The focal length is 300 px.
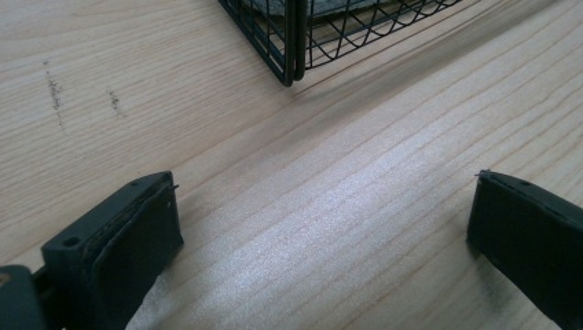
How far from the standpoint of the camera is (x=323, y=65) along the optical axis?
0.424 ft

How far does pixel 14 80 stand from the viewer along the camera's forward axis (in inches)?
4.92

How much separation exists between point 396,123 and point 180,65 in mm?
94

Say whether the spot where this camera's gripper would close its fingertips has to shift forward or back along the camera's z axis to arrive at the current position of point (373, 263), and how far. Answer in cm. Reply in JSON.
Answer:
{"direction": "back", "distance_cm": 2.1}

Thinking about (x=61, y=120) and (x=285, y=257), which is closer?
(x=285, y=257)

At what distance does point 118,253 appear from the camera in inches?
2.34

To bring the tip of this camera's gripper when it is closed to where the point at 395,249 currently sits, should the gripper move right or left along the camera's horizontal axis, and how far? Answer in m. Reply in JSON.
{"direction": "right", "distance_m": 0.023}

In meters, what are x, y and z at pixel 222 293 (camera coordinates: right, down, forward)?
(-0.021, 0.038, 0.089)

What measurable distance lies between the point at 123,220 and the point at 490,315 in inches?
3.96

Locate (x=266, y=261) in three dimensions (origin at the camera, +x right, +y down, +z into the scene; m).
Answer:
(-0.008, 0.030, 0.093)

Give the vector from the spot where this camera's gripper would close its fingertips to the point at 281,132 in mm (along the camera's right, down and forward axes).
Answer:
(-14, -20, 0)

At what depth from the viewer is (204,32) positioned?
0.139 metres

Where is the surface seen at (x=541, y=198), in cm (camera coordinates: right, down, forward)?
(5.5, 0.7, 6.5)

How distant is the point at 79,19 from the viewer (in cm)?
14.2

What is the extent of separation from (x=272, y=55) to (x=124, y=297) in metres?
0.098

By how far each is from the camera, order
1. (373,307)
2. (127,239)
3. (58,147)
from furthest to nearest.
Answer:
(58,147), (373,307), (127,239)

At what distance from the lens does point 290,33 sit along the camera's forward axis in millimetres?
90

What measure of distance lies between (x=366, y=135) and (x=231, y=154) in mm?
51

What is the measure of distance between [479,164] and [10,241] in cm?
16.1

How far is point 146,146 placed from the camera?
111 mm

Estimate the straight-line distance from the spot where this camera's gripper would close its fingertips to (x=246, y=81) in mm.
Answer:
52

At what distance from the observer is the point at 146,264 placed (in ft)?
0.227

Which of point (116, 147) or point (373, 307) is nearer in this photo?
point (373, 307)

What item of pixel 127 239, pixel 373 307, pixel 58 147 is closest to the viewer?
pixel 127 239

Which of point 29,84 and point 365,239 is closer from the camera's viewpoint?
point 365,239

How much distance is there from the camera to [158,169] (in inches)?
4.21

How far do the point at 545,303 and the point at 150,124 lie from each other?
0.428 feet
